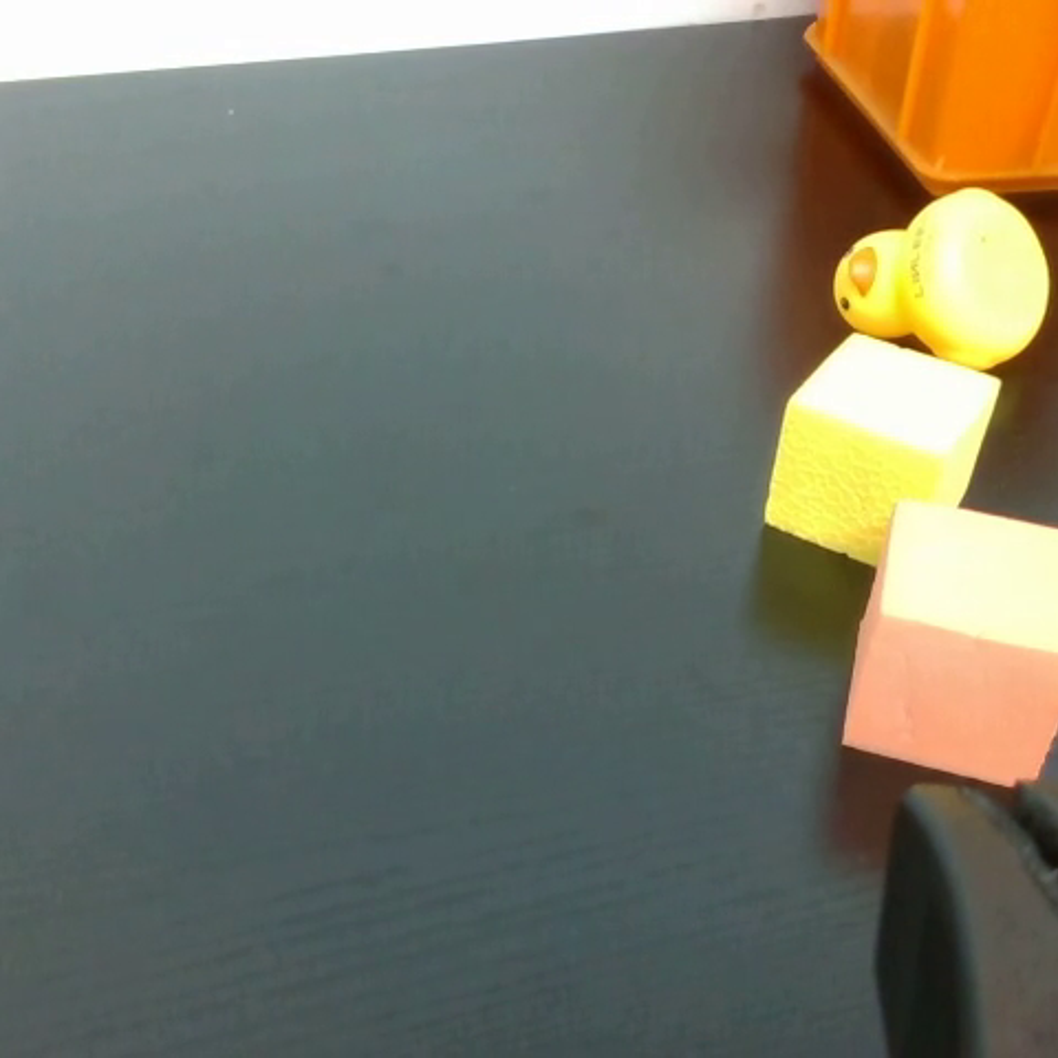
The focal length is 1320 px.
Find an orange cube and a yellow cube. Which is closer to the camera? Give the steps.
Orange cube: at (973, 640), depth ≈ 22.5 cm
Yellow cube: at (884, 424), depth ≈ 26.8 cm
Depths: 22.5 < 26.8
Answer: orange cube
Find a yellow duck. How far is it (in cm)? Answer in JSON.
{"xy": [957, 281], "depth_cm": 31.9}
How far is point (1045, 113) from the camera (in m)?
0.397
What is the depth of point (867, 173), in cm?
42.8
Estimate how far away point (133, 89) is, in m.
0.489
